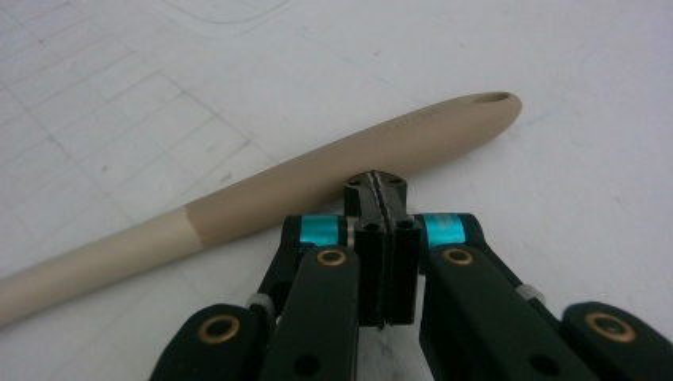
Q1. Distance of the surface at column 596, row 61 relative to the surface at column 419, row 118 (m)? Leave out the unit.
A1. 0.116

Q2. What's the difference between how far the surface at column 308, row 46 is and how far the surface at column 281, row 305 is from the camera (m)? Leave out the unit.
A2. 0.085

Q3. The surface at column 596, row 61 and the surface at column 210, row 221: which one is nearer to the camera?
A3. surface at column 210, row 221

Q4. Is the surface at column 419, row 118 at a shallower depth than the surface at column 151, row 191?
A4. yes

Q5. Tell me the distance between the surface at column 308, row 46 and the surface at column 210, row 221. Measure in m. Leave out the unit.
A5. 0.096

